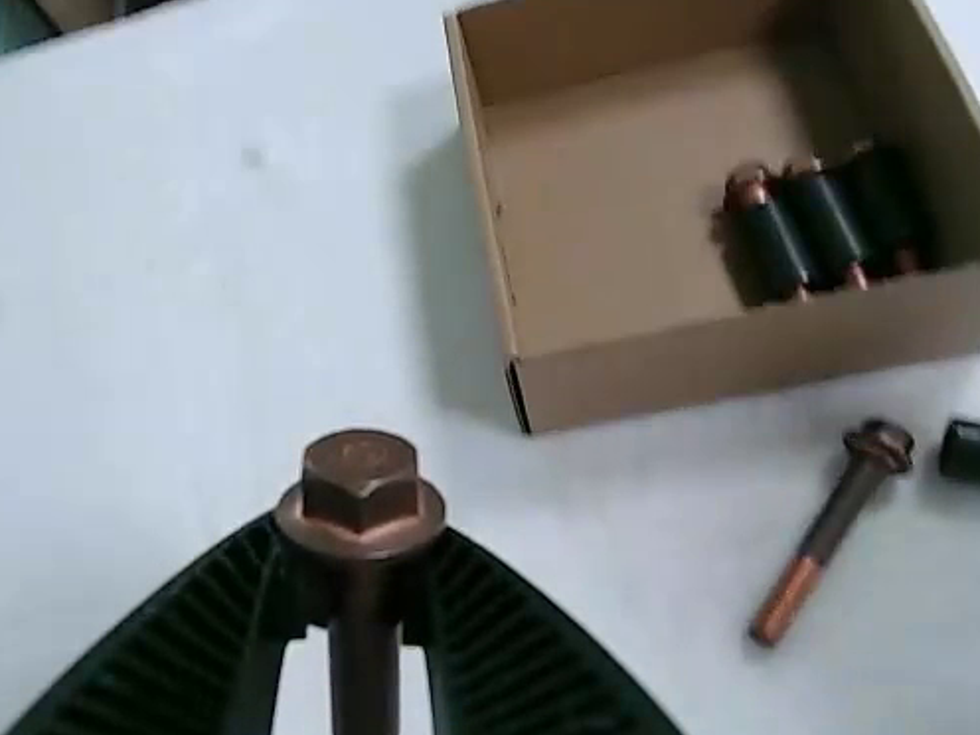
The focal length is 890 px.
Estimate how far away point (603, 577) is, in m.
0.284
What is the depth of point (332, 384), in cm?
34.5
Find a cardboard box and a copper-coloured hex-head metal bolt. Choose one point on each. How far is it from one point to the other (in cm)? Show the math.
Cardboard box: at (617, 89), depth ≈ 36.4 cm
Copper-coloured hex-head metal bolt: at (880, 445), depth ≈ 26.8 cm
Offset across the image ≈ 15.0 cm
Depth offset = 36.4 − 26.8 = 9.6 cm
Total distance = √(offset across the image² + depth offset²) = √(15.0² + 9.6²) = 17.8 cm
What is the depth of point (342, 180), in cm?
39.0
